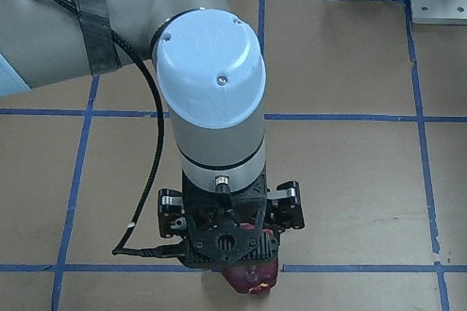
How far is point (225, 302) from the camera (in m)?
0.827
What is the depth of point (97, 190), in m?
0.898
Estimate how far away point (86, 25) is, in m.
0.505
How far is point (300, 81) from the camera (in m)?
1.004
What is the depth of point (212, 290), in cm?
83.5
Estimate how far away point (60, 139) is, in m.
0.938
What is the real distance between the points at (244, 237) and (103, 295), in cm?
35.0
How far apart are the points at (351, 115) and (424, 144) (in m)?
0.116
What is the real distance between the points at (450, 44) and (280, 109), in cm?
30.1
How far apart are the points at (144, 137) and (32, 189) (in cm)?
16.7
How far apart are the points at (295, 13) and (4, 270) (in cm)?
58.5
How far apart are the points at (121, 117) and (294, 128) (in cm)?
25.3
